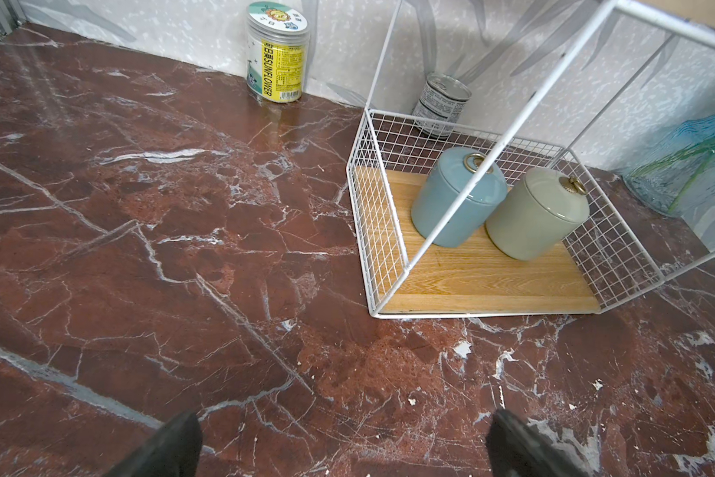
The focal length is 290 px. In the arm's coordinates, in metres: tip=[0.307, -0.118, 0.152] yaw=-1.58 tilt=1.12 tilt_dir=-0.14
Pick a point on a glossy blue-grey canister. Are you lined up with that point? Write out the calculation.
Glossy blue-grey canister: at (460, 160)
Where the gripper would land if lowered vertically: (292, 458)
Error right in the image ≈ 0.138 m
Error up in the image ≈ 0.239 m
Image right, in the arm's axes = (cos(yaw), sin(yaw)) = (cos(-1.58), sin(-1.58)) = (-0.009, -1.000)
Image up, in the arm's axes = (-sin(yaw), cos(yaw)) = (1.000, -0.009)
Move = error right × image right + error up × image up = 0.138 × (-0.009, -1.000) + 0.239 × (1.000, -0.009) = (0.238, -0.140) m
Target = tip + move = (0.307, -0.118) + (0.238, -0.140) = (0.545, -0.258) m
Distance to move = √(0.238² + (-0.140)²) = 0.276 m
Lined up (within 0.02 m)? 0.276 ≥ 0.02, so no
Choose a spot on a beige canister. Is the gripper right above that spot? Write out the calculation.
Beige canister: at (543, 209)
Where the gripper would land if lowered vertically: (292, 458)
Error right in the image ≈ 0.224 m
Error up in the image ≈ 0.196 m
Image right, in the arm's axes = (cos(yaw), sin(yaw)) = (cos(-1.58), sin(-1.58)) = (-0.009, -1.000)
Image up, in the arm's axes = (-sin(yaw), cos(yaw)) = (1.000, -0.009)
Move = error right × image right + error up × image up = 0.224 × (-0.009, -1.000) + 0.196 × (1.000, -0.009) = (0.194, -0.226) m
Target = tip + move = (0.307, -0.118) + (0.194, -0.226) = (0.501, -0.344) m
Distance to move = √(0.194² + (-0.226)²) = 0.298 m
Lined up (within 0.02 m)? 0.298 ≥ 0.02, so no
